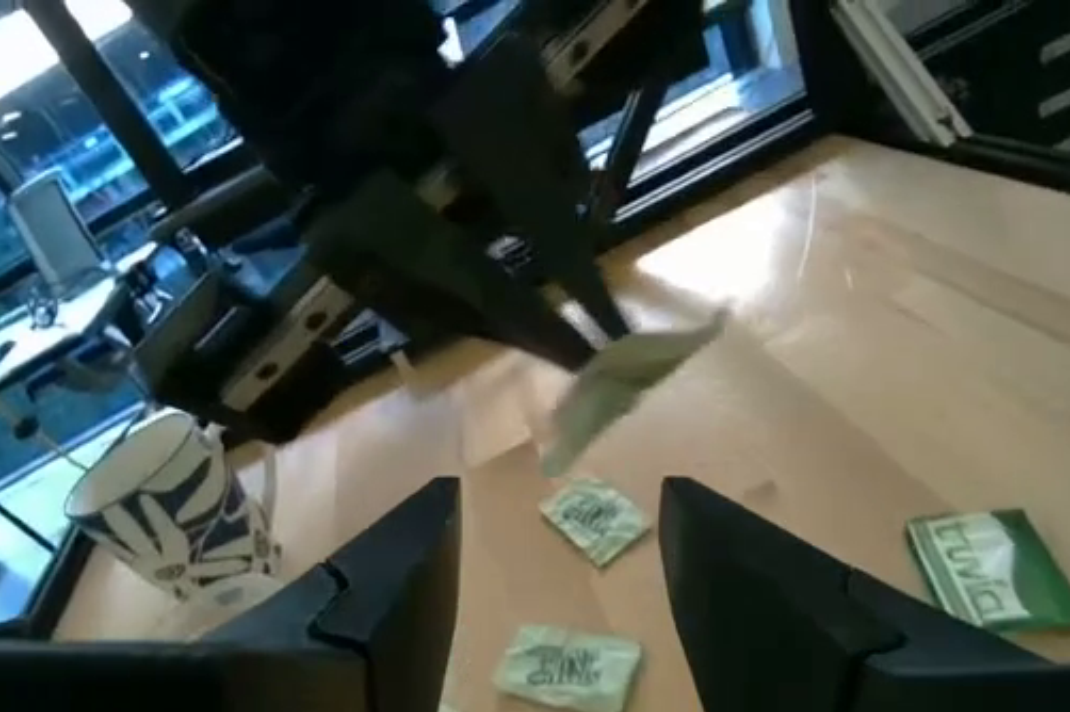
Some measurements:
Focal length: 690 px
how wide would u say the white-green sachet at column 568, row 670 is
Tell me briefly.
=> My estimate is 3.1 cm.
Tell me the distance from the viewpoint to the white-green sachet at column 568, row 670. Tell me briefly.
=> Maybe 28.9 cm.
